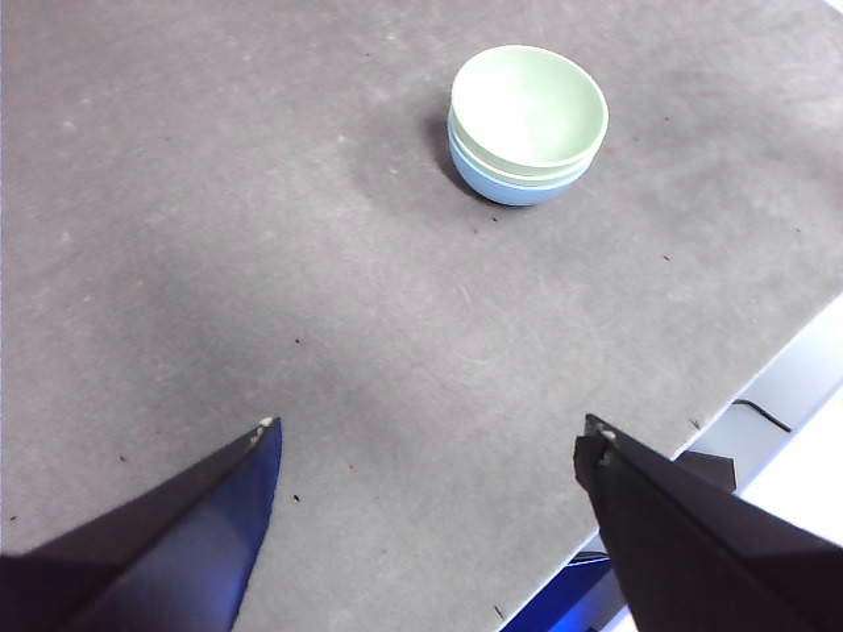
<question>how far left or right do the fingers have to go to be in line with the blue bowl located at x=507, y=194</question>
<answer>Measured sideways from the fingers, the position of the blue bowl is 0.070 metres right.</answer>
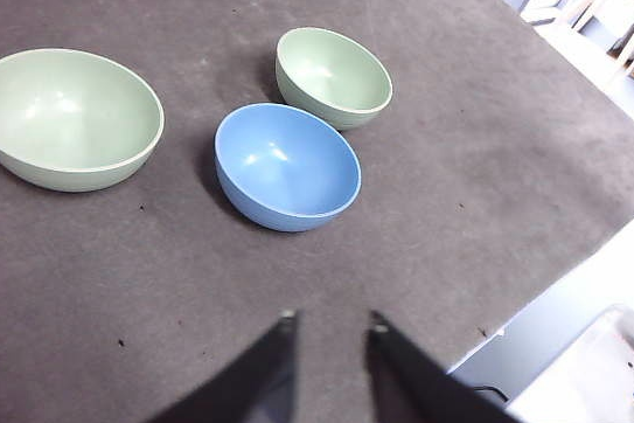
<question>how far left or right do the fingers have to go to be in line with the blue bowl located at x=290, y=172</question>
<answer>Measured sideways from the fingers, the position of the blue bowl is 0.044 metres left.</answer>
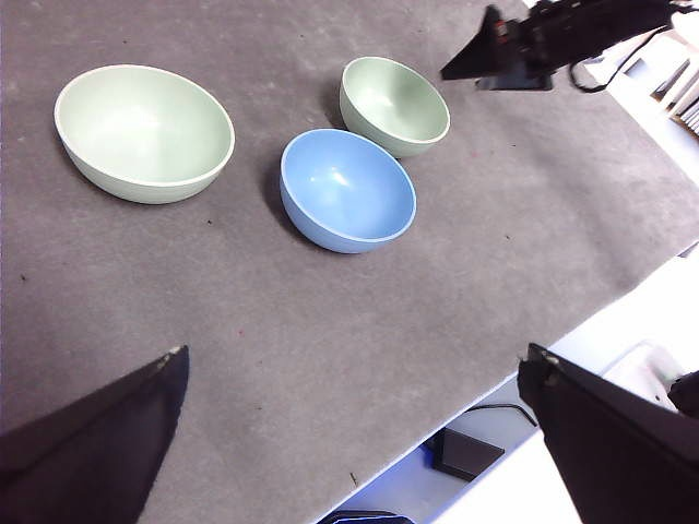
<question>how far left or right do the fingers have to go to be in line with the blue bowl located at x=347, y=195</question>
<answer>Measured sideways from the fingers, the position of the blue bowl is 0.010 metres left.</answer>
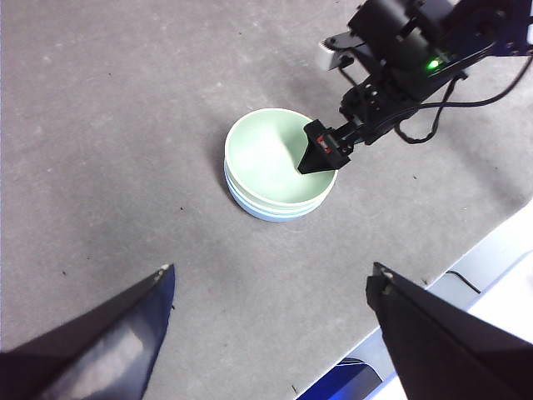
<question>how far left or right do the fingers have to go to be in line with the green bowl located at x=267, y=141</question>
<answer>Measured sideways from the fingers, the position of the green bowl is 0.006 metres left.</answer>
